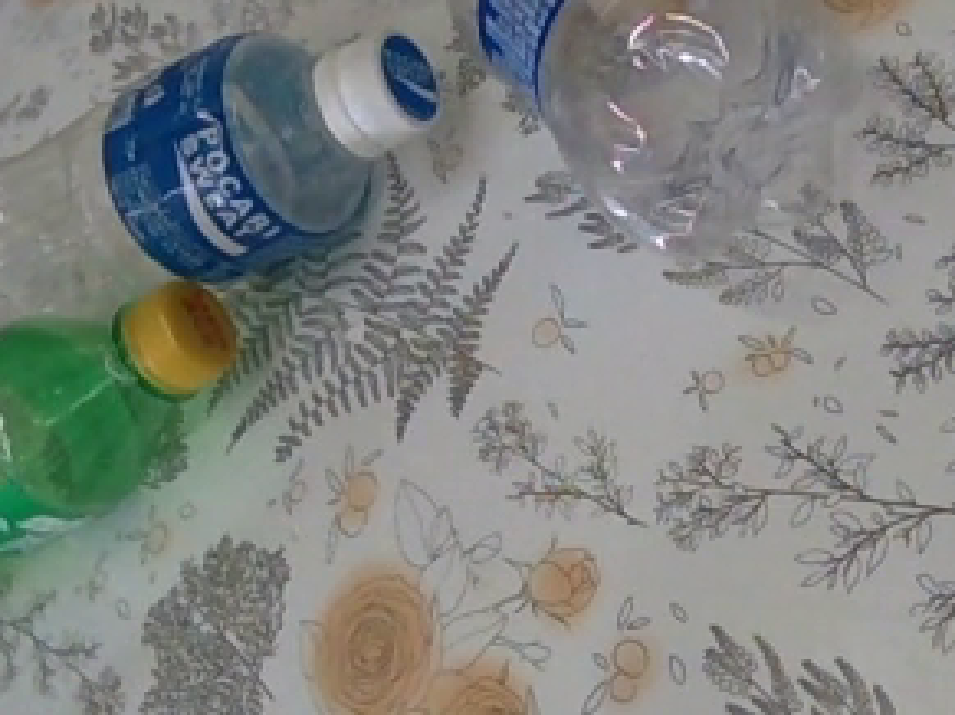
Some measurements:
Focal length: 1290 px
Of the green bottle and the white cap at (379, 93), the more compact one in real life is the white cap.
Moving the white cap at (379, 93) over to the green bottle requires a horizontal shift in the frame to the left.
In this shot, the vertical image direction of the white cap at (379, 93) with respect to the green bottle is up.
